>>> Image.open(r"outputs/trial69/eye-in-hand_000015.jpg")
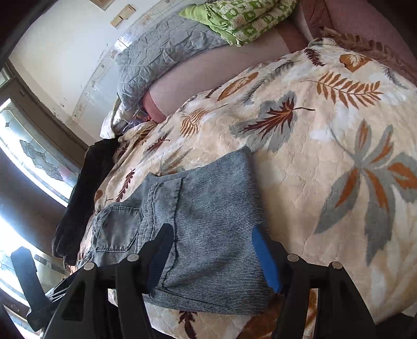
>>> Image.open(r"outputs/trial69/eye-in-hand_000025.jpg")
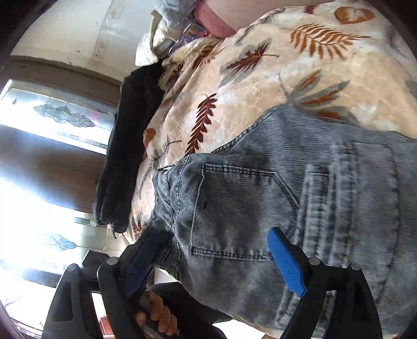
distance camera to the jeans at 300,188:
14.3cm
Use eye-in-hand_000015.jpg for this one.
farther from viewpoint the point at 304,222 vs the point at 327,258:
The point at 304,222
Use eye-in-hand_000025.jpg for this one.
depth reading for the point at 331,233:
10.4cm
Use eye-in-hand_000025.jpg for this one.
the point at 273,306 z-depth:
11.9cm
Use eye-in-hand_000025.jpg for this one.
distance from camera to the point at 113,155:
46.1cm
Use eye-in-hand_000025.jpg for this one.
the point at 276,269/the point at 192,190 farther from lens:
The point at 192,190
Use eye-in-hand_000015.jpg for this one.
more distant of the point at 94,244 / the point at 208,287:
The point at 94,244
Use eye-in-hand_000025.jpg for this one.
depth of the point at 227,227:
17.3cm
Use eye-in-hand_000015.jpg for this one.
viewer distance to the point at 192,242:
16.9cm
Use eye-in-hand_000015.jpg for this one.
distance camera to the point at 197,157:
30.3cm
